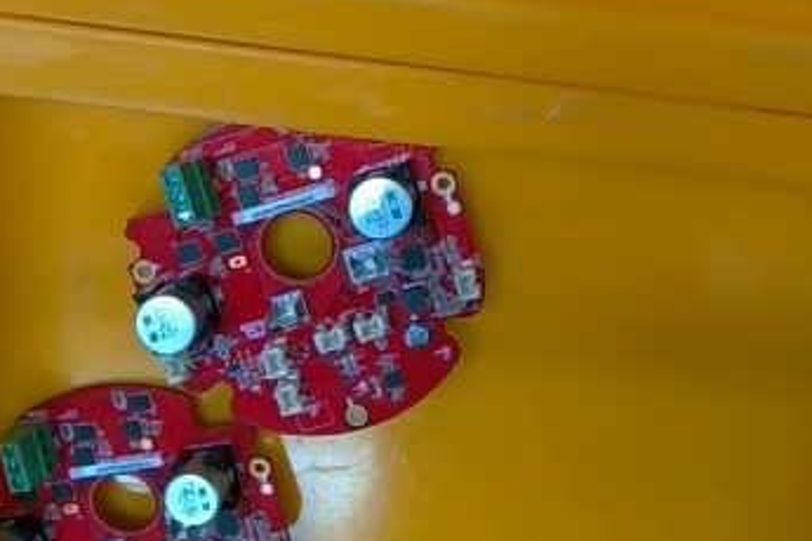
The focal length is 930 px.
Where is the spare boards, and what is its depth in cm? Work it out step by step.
Position in the image: (302, 274)
Edge pixels: (133, 264), (479, 304)
Size in pixels = sqrt((479 - 133)^2 + (304 - 264)^2) = 348 px
Real size: about 9.4 cm
Depth = focal length * real size / size in pixels = 930 * 9.4 / 348 = 25.1 cm
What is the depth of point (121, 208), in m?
0.250
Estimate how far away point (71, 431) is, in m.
0.270
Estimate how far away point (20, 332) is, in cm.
26.2
